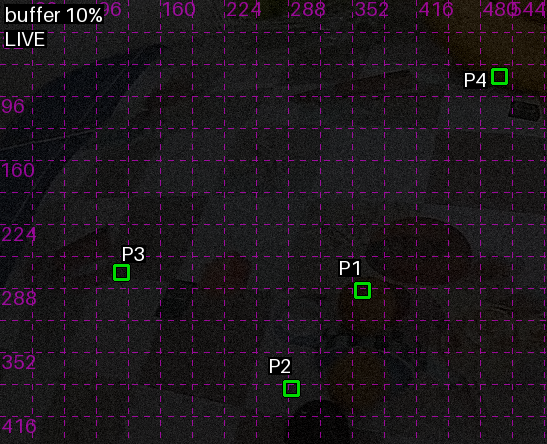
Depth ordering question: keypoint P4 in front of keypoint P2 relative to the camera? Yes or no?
No
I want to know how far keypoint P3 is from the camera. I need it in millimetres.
281
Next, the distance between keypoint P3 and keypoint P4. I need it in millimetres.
275
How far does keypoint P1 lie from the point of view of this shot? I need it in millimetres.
191
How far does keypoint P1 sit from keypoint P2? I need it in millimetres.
55
